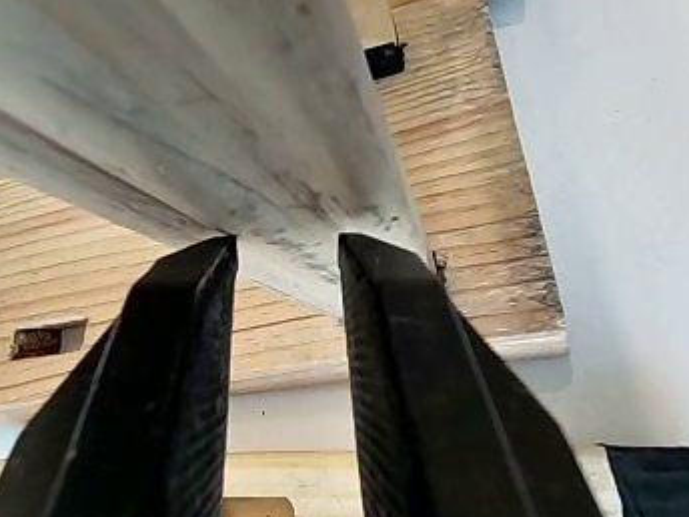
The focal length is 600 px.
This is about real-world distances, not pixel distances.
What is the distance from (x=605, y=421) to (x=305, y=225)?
129 mm

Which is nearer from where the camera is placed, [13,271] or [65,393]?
[65,393]

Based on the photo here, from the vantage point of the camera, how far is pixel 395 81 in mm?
220

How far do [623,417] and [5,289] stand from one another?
21.4 centimetres

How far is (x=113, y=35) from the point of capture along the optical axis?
0.188ft

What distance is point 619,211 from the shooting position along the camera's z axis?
211 millimetres

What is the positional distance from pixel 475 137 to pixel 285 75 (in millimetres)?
146

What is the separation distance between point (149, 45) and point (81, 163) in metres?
0.018

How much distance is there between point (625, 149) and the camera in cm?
21.9

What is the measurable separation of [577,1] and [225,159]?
0.218m

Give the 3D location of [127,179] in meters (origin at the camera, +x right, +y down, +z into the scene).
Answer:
(-0.028, -0.010, 0.074)

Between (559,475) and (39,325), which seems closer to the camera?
(559,475)

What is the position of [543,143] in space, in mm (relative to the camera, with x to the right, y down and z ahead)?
(70, -42, 225)

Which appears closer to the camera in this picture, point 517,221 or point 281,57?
point 281,57

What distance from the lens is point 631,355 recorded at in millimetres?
193

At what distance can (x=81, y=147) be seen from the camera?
0.066 meters

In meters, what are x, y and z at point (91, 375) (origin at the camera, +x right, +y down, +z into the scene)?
(-0.028, 0.013, 0.065)

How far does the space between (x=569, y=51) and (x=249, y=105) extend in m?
0.203

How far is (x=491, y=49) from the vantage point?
0.216 metres

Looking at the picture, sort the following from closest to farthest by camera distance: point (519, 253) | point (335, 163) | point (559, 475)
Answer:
point (559, 475) → point (335, 163) → point (519, 253)

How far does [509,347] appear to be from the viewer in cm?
18.6

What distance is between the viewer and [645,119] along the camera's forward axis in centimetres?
22.2

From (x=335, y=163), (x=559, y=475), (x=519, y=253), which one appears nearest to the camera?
(x=559, y=475)
